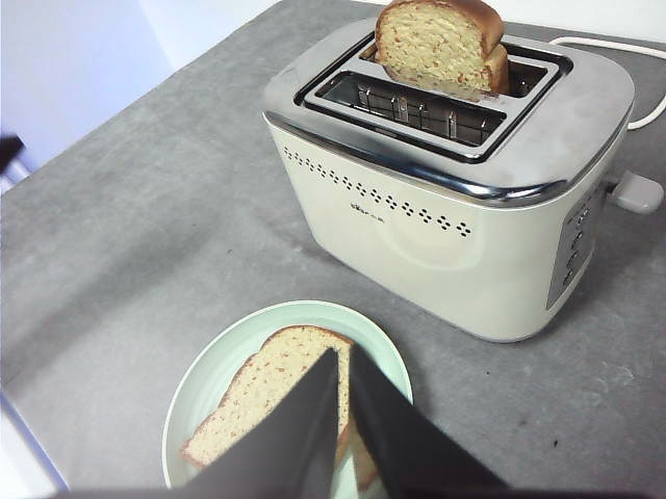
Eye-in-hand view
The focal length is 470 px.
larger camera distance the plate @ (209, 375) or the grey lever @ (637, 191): The plate.
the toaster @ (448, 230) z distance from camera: 30 cm.
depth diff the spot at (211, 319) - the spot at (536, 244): 19 cm.
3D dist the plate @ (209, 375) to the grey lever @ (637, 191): 36 cm.
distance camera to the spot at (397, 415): 8 cm.
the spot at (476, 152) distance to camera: 28 cm.
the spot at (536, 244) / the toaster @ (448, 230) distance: 5 cm.
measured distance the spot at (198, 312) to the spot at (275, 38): 59 cm.
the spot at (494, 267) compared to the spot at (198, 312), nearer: The spot at (494, 267).
